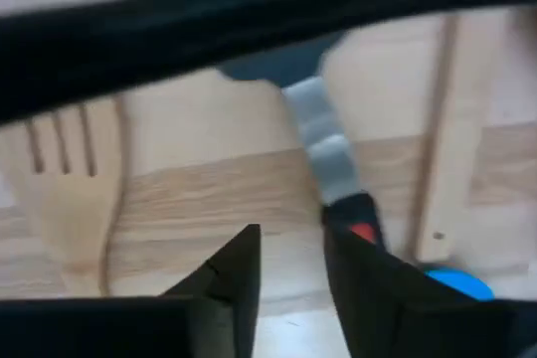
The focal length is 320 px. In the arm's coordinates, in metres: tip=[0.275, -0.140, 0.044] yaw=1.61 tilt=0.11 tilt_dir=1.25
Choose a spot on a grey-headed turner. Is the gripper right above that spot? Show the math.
Grey-headed turner: pixel (316, 139)
Where the gripper would land: (275, 177)
Error right in the picture ≈ 0.015 m
Error up in the picture ≈ 0.024 m
Picture right, in the arm's axes = (cos(yaw), sin(yaw)) = (cos(1.61), sin(1.61)) = (-0.039, 0.999)
Picture up, in the arm's axes = (-sin(yaw), cos(yaw)) = (-0.999, -0.039)
Move = error right · picture right + error up · picture up = 0.015 · (-0.039, 0.999) + 0.024 · (-0.999, -0.039) = (-0.025, 0.014) m
Goal = tip + move = (0.275, -0.140) + (-0.025, 0.014) = (0.250, -0.126) m
Distance to move = √((-0.025)² + 0.014²) = 0.029 m
Lined up (within 0.02 m)? 0.029 ≥ 0.02, so no
